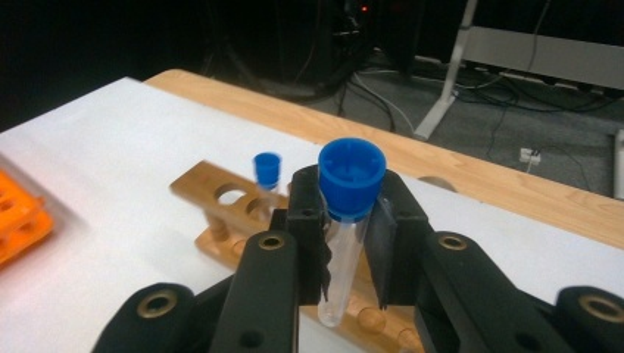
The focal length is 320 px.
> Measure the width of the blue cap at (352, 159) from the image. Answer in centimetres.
1.3 centimetres
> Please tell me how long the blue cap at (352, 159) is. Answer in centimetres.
1.8 centimetres
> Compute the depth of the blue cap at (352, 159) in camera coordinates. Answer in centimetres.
7.0 centimetres
